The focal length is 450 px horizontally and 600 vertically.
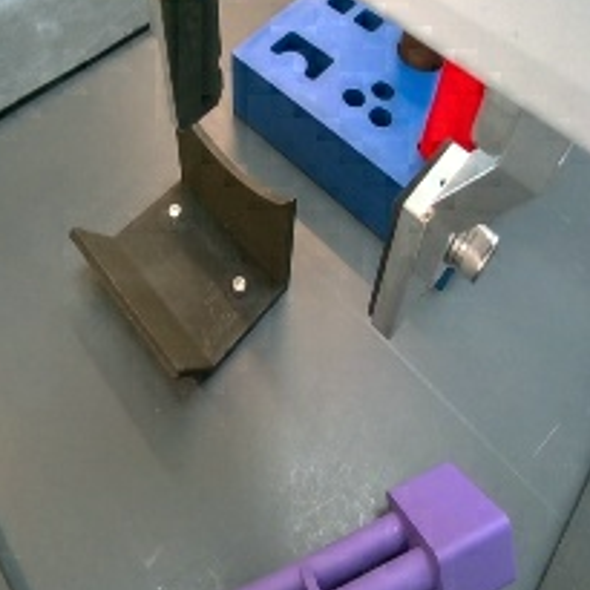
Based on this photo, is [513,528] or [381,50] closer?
[513,528]

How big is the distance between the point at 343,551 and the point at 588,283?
26.5 centimetres

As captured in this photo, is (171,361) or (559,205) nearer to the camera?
(171,361)

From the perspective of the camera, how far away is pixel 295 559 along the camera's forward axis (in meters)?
0.263

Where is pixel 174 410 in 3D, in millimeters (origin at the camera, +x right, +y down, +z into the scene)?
(-80, 57, 295)

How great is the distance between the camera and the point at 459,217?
10.9 cm

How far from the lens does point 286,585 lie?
0.774 feet

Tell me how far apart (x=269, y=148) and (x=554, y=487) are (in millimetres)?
291

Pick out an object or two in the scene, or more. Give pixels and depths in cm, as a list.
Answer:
- fixture (194, 269): 33.6 cm
- board (346, 93): 37.5 cm

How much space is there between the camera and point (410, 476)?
29.1 centimetres

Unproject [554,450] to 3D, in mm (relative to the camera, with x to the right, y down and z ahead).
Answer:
(169, 76, 307)

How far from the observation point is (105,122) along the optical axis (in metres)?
0.407

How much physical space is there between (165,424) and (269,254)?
11.4cm

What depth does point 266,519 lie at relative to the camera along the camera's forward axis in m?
0.272

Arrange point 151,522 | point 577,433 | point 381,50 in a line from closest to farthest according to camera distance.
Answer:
point 151,522 < point 577,433 < point 381,50

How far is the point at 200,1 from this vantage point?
14.7cm

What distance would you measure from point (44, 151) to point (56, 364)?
16.9 centimetres

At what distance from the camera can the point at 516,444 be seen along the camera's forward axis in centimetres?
30.6
